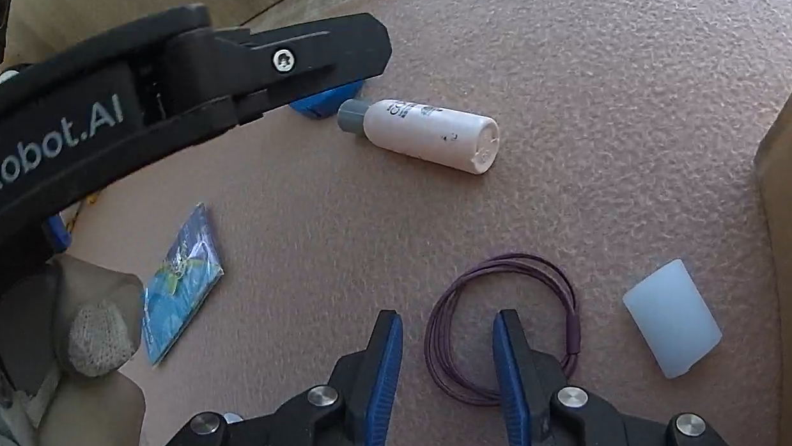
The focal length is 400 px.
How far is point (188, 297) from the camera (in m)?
0.196
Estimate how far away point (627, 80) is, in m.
0.132
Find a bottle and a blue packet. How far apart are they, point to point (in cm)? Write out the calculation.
Bottle: pixel (463, 141), depth ≈ 13.1 cm
Blue packet: pixel (190, 271), depth ≈ 20.0 cm
Difference in the image plane ≈ 17.0 cm
Depth difference = 20.0 − 13.1 = 6.9 cm
Straight-line distance = √(difference in the image plane² + depth difference²) = √(17.0² + 6.9²) = 18.3 cm
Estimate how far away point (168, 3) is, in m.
0.247
